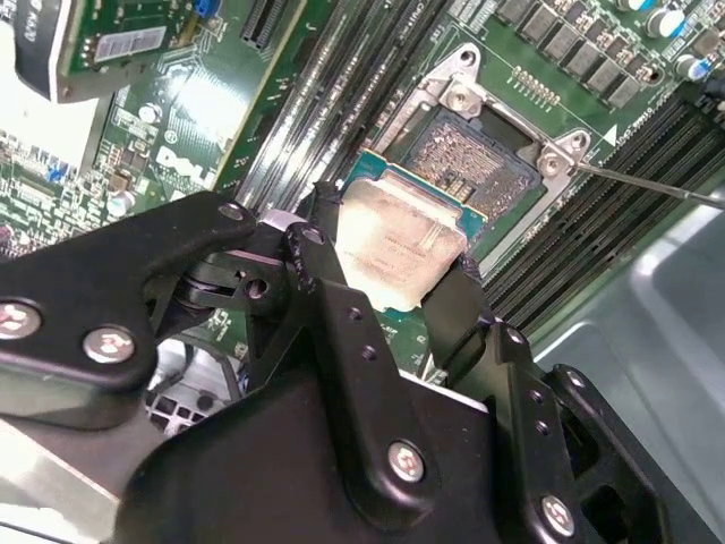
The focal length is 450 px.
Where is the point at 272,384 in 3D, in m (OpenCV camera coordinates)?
(-0.014, 0.019, 0.073)

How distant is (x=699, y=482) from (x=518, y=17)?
0.538ft

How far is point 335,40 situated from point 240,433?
0.143 m

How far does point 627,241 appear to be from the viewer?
0.651 feet

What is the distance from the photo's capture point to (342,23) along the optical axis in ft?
0.513

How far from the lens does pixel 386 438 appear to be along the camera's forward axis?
0.063 meters

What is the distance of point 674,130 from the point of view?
171mm

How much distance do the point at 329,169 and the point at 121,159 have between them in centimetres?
8.8

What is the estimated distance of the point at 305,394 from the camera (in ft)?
0.237

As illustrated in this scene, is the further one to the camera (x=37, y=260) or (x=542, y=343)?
(x=542, y=343)

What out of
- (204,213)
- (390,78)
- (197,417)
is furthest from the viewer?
(197,417)

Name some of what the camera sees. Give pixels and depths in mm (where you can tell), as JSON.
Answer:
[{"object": "cpu", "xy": [397, 243], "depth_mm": 144}, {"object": "thin locking lever", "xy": [646, 183]}]

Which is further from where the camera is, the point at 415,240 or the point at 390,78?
the point at 390,78

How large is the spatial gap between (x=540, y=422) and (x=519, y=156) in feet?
0.401

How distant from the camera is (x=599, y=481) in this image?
92 millimetres

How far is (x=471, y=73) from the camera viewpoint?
16.3cm

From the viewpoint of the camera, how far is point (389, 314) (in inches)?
6.56

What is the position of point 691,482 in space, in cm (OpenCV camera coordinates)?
(10.8, 6.9, 14.5)
